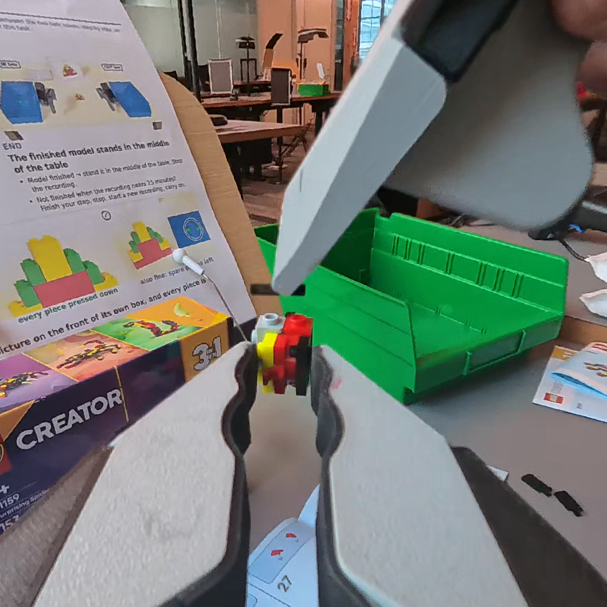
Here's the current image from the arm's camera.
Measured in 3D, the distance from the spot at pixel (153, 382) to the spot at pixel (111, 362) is 24 mm.
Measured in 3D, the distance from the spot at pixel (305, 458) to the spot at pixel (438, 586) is 324 mm.
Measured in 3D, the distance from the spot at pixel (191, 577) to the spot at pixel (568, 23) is 120 mm.
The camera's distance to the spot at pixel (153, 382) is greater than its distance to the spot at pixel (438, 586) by 182 mm.
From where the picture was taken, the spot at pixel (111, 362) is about 230 mm away.
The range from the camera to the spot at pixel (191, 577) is 63 mm.
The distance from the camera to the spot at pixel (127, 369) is 232 mm.
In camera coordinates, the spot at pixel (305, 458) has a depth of 375 mm.
